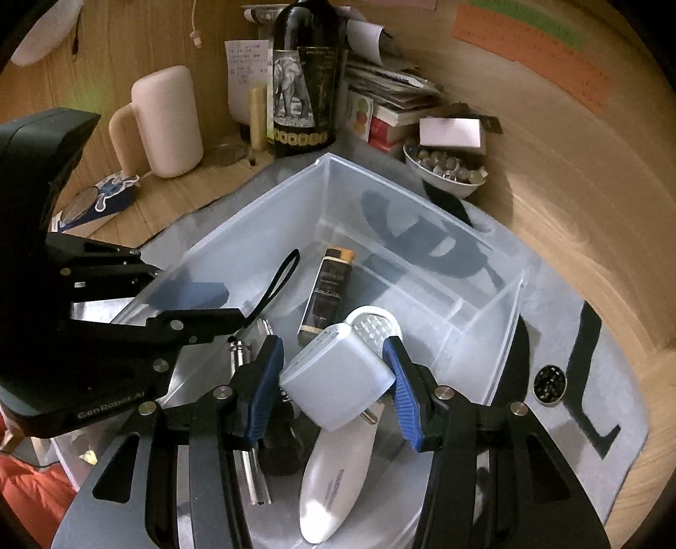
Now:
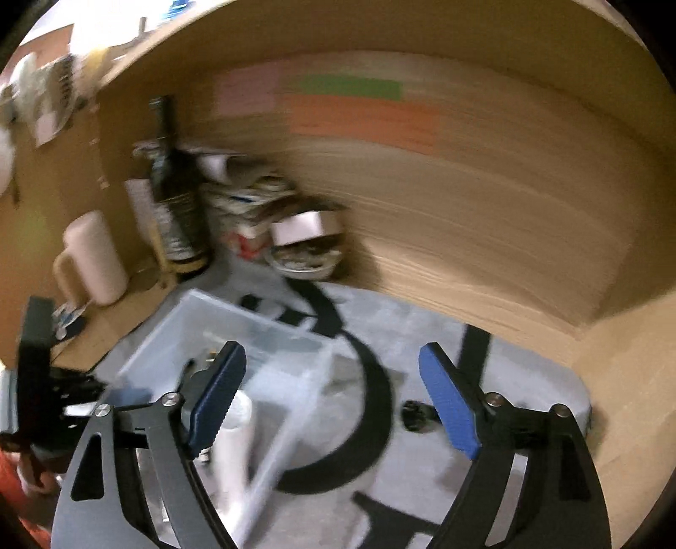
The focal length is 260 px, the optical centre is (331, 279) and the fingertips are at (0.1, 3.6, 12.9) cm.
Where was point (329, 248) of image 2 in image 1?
[475, 166]
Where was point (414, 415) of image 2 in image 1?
[550, 385]
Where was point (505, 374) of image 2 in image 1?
[606, 368]
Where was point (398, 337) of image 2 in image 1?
[534, 290]
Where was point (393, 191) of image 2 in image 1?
[551, 132]
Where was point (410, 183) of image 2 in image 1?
[570, 131]
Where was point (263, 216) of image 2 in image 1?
[413, 105]
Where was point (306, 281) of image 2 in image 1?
[447, 195]
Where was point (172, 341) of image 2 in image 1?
[273, 223]
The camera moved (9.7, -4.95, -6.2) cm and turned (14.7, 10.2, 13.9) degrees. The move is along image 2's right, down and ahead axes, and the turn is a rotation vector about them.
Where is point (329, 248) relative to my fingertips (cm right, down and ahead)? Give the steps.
In image 1: (475, 166)
Lens distortion: too large to triangulate
Depth ≈ 37.4 cm
Right of the camera = (x − centre x) × depth ÷ focal length = (329 − 331) × 37.4 ÷ 260 = -0.3 cm
Down from the camera = (y − centre y) × depth ÷ focal length = (248 − 279) × 37.4 ÷ 260 = -4.5 cm
From the fingertips = (right, down, depth) − fingertips = (-0.3, -4.5, 37.4) − (0.1, 3.6, 12.9) = (-0.4, -8.1, 24.5) cm
If I closed now, would that point be between the fingertips? no
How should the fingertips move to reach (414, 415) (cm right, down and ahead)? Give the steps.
In image 1: (550, 385)
Lens distortion: too large to triangulate
Depth ≈ 22.0 cm
Right of the camera ≈ 8.1 cm
Down from the camera ≈ 13.3 cm
From the fingertips = (right, down, depth) − fingertips = (8.1, 13.3, 22.0) − (0.1, 3.6, 12.9) = (8.0, 9.7, 9.1) cm
If I closed now, would that point be between the fingertips? no
